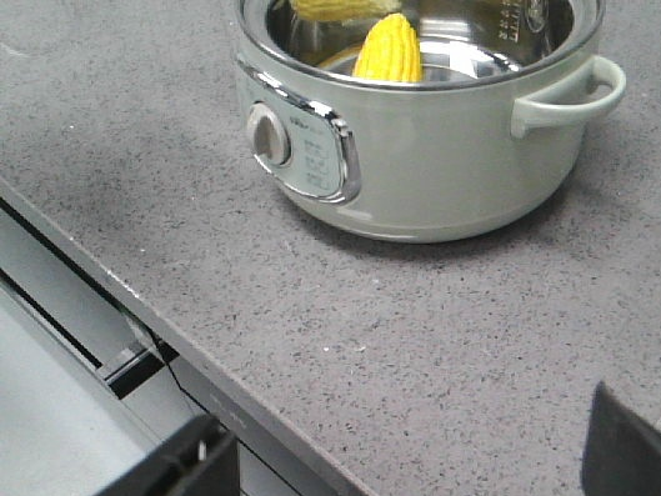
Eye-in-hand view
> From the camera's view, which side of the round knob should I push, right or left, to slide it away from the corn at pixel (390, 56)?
Right.
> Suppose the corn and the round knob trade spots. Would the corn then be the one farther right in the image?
No.
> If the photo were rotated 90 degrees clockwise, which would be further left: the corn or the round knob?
The round knob.
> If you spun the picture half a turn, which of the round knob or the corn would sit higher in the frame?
The round knob.
